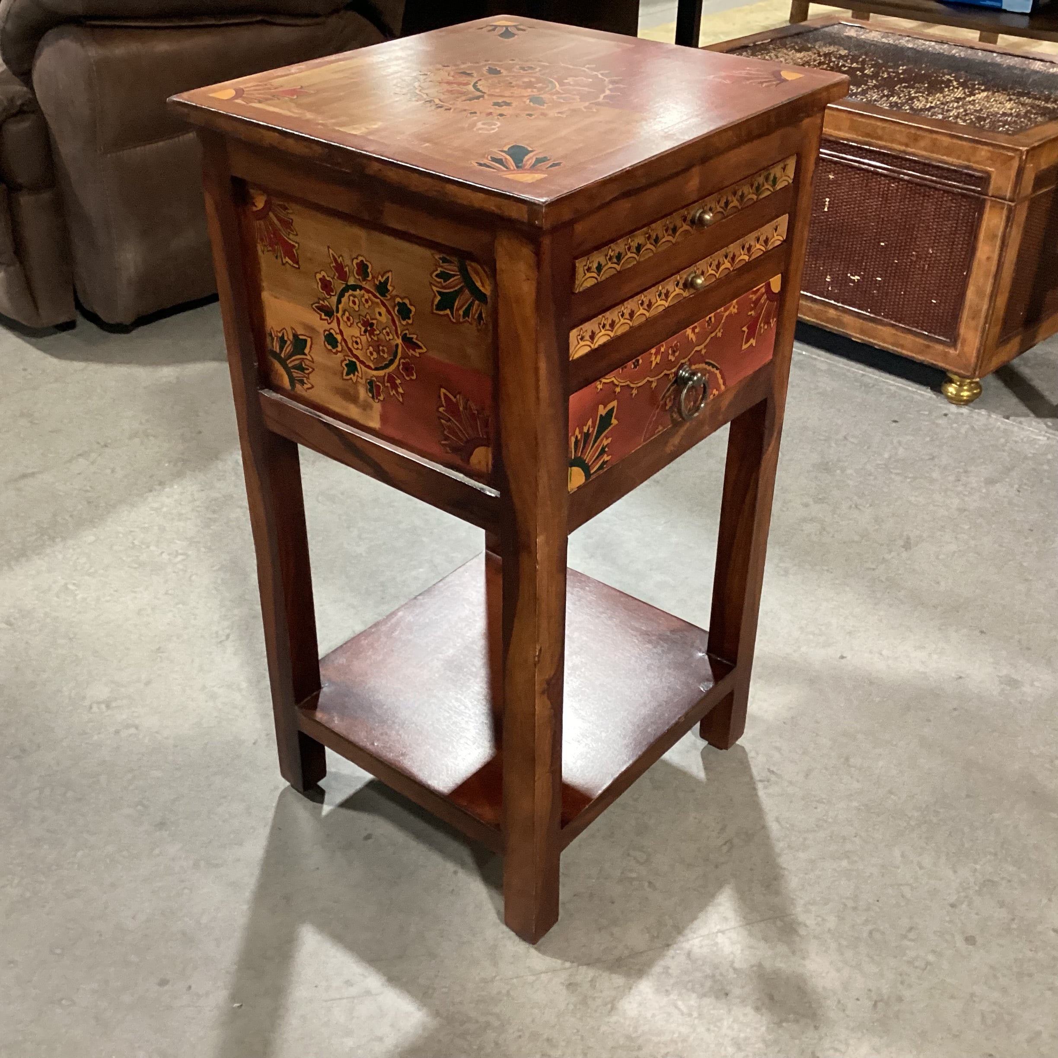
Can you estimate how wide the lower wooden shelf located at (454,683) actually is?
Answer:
About 0.31 m.
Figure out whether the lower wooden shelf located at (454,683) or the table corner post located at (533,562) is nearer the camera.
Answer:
The table corner post.
